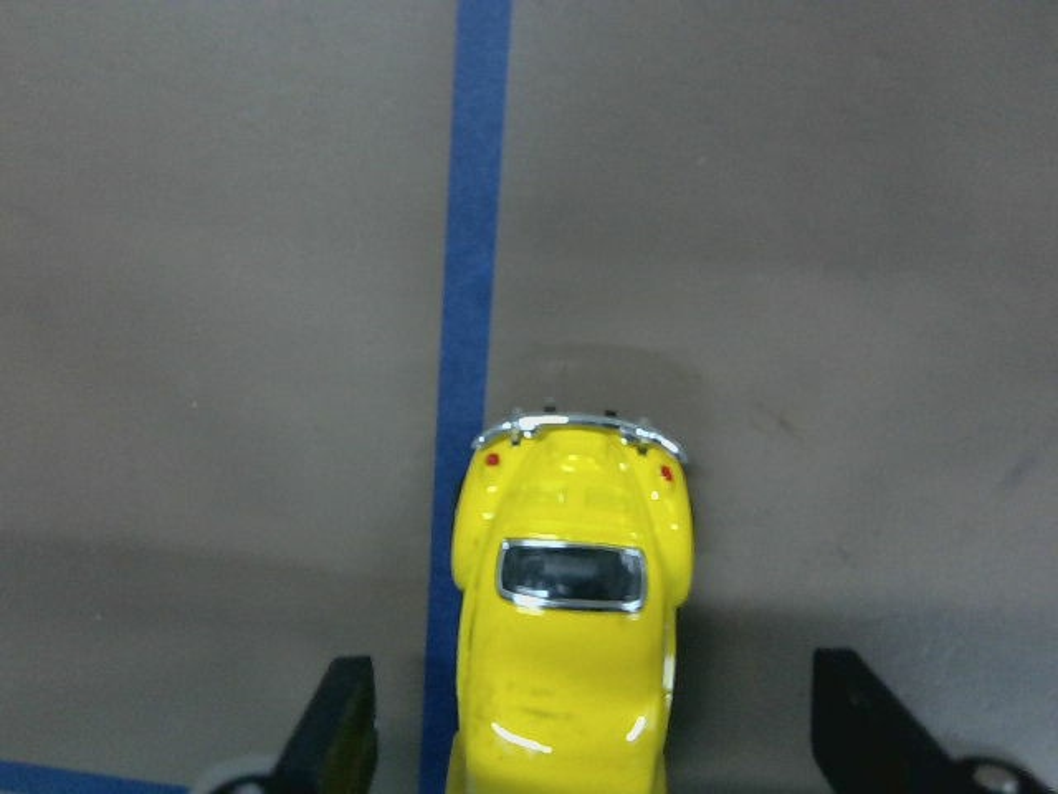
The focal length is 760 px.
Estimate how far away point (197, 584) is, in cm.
18.0
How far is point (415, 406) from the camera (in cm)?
16.5
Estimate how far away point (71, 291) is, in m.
0.16
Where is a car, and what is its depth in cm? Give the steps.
Pixel: (574, 530)
Edges: (464, 602), (679, 606)
Apparent size = sqrt((679 - 464)^2 + (606 - 602)^2) = 215 px
Physical size: about 4.0 cm
Distance from the camera = focal length * physical size / apparent size = 760 * 4.0 / 215 = 14.1 cm
